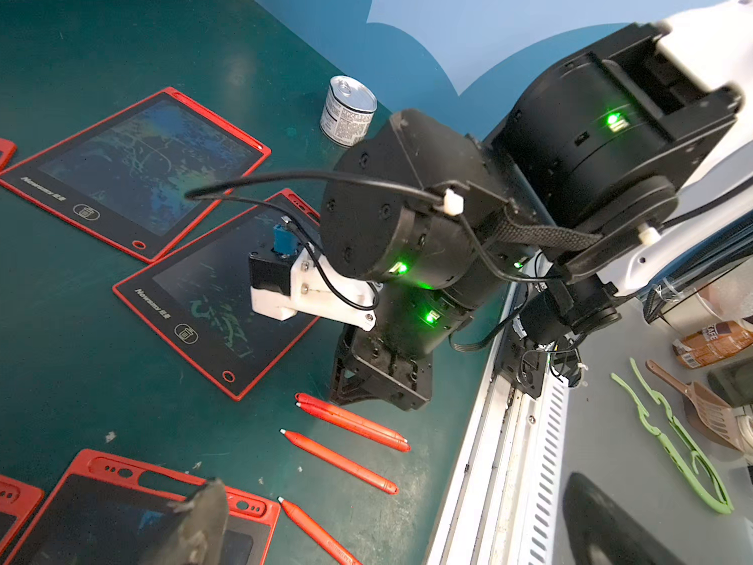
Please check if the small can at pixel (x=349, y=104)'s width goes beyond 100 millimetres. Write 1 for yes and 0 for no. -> 0
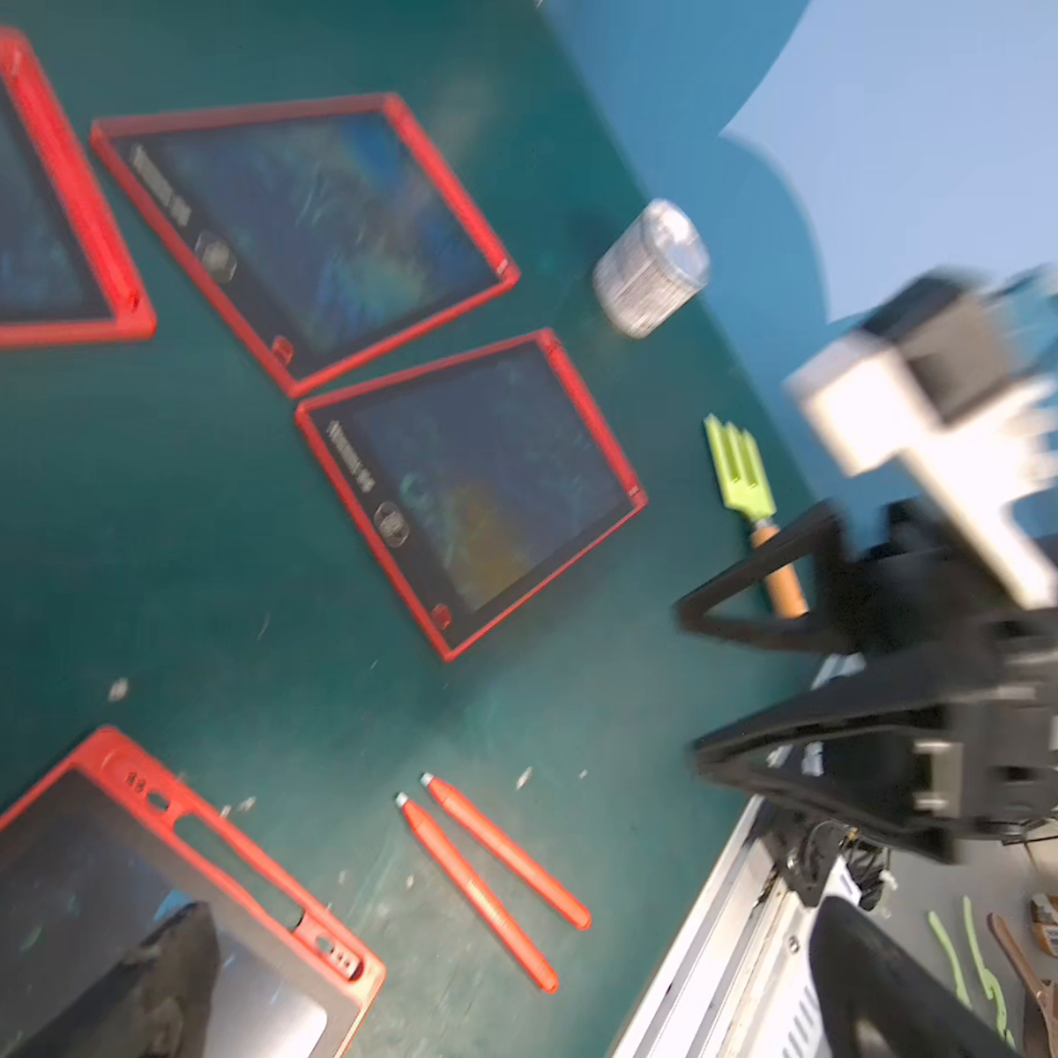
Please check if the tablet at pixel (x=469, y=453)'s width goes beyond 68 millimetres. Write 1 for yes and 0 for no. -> 1
